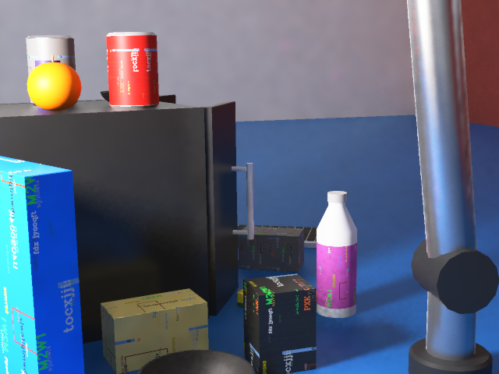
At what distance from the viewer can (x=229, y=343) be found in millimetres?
1007

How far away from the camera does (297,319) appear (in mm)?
898

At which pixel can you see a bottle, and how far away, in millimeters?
[336, 259], 1080 millimeters

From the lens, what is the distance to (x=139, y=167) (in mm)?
1011

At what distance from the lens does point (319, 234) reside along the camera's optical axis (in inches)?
43.01

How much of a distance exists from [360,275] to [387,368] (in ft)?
1.301

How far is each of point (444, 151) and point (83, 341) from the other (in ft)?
1.858

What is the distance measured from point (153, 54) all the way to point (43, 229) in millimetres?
399

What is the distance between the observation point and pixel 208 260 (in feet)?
3.585

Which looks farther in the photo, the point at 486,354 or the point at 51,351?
the point at 486,354

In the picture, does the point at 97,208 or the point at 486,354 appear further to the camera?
the point at 97,208

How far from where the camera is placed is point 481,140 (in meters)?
3.312

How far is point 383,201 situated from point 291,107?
2636mm

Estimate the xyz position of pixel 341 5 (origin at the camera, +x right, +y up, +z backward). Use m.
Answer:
(0.585, 1.157, -4.514)

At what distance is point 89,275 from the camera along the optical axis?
100.0 centimetres

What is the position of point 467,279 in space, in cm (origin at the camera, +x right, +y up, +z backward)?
(25.4, -10.8, -82.5)

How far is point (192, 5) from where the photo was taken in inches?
167.96

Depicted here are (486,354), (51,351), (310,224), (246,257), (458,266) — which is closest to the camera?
(51,351)
